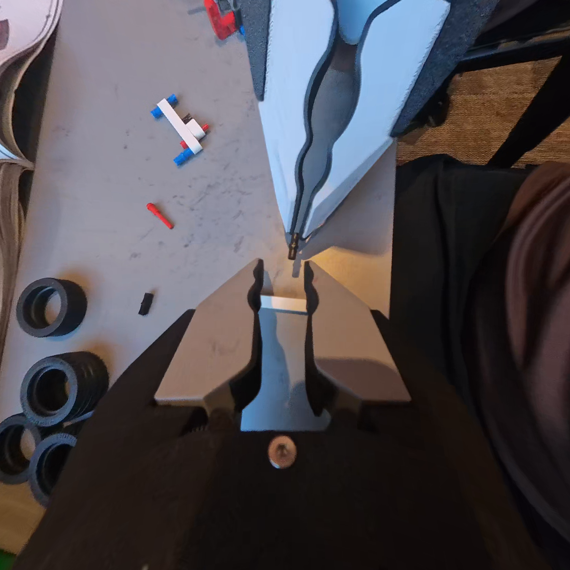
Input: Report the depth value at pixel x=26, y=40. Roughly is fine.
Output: 9 in
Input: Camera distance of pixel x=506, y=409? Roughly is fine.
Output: 7 in
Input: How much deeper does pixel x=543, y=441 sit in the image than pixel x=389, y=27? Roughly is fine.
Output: 3 in
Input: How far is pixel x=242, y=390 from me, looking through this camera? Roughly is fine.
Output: 3 in
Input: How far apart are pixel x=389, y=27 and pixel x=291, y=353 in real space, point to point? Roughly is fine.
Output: 6 in
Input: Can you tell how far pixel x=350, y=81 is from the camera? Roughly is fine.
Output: 7 in
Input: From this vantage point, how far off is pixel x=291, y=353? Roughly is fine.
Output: 6 in
